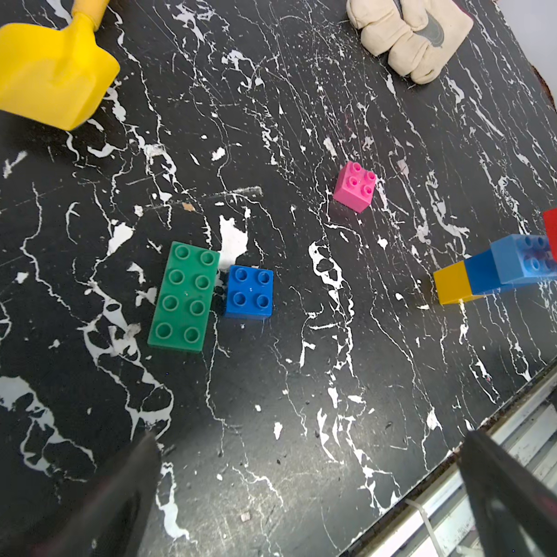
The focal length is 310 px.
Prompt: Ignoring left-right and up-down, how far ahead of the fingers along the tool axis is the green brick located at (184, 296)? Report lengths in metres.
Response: About 0.106m along the axis.

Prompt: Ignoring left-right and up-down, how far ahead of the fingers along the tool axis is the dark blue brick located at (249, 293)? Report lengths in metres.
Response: About 0.123m along the axis.

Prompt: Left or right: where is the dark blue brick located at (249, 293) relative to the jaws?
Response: Should be left.

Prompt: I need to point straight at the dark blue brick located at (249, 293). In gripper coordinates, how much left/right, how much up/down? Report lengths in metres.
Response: Move 0.043m left and 0.021m down.

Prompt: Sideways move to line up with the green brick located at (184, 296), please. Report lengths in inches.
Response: Estimate: 3.2in left.

